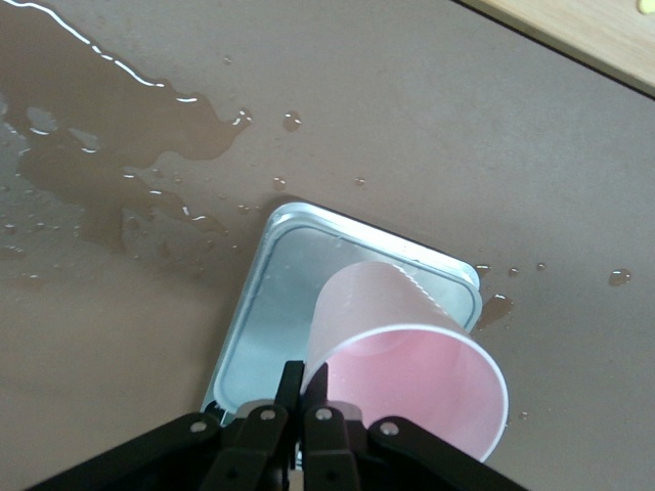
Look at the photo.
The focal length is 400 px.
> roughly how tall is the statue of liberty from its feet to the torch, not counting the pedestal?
about 46 metres
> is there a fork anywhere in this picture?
no, there isn't
> Would you say the plate at [268, 297] or the point at [19, 423] is farther from the camera?
The point at [19, 423] lies farther out.
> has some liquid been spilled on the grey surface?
yes, it has
> What is the depth separation between the point at [41, 134] and the point at [195, 358], the farther of the two?
Roughly 5.9cm.
> Which is nearer to the camera, would you say: the point at [594, 107] or the point at [639, 256]?
It's the point at [594, 107].
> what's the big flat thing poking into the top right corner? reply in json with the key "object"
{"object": "light wooden board"}
